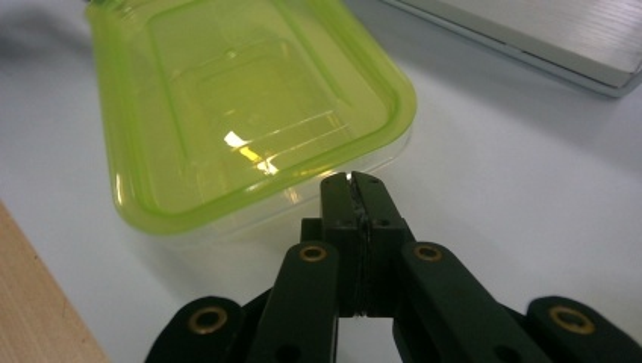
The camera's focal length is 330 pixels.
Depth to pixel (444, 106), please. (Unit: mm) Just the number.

180

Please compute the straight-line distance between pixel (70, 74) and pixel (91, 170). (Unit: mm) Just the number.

87

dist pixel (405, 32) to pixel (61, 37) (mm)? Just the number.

246

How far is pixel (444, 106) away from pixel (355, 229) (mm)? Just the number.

128

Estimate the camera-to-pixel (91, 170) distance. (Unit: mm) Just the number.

180

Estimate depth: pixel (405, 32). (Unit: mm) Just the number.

211

